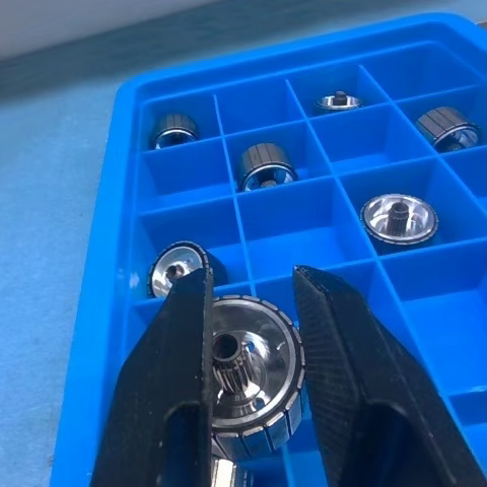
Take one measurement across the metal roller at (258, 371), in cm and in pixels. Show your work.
Physical size ≈ 4.1 cm
Endpoints: (258, 299), (258, 456)
Size in the image = 456 - 299 = 157 px
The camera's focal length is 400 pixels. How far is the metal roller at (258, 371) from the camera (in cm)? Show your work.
Depth = focal length · physical size / size in the image = 400 · 4.1 / 157 = 10.4 cm
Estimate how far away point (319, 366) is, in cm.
8.1
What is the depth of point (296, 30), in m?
0.416
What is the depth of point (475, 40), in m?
0.225
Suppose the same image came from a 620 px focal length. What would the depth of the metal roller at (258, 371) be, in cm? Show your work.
Depth = focal length · physical size / size in the image = 620 · 4.1 / 157 = 16.2 cm
